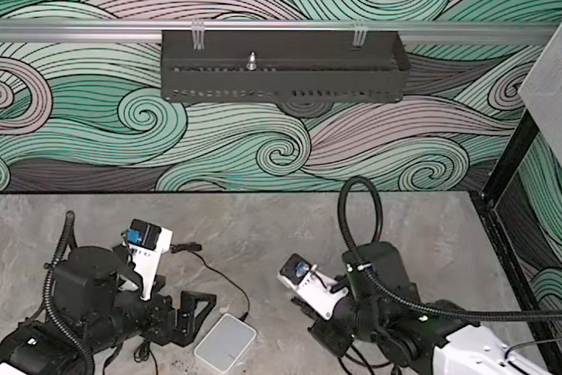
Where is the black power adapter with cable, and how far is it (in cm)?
(142, 353), 98.5 cm
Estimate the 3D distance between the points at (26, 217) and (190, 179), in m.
0.36
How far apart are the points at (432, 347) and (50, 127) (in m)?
0.88
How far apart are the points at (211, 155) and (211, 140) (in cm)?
4.6
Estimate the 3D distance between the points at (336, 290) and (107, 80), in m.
0.62
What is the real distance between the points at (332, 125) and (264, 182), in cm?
20.6
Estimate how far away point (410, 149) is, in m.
1.21
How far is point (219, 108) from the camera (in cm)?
111.8
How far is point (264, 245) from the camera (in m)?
1.17
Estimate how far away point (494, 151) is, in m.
1.21
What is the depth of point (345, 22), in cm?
98.4
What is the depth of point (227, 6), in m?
0.97
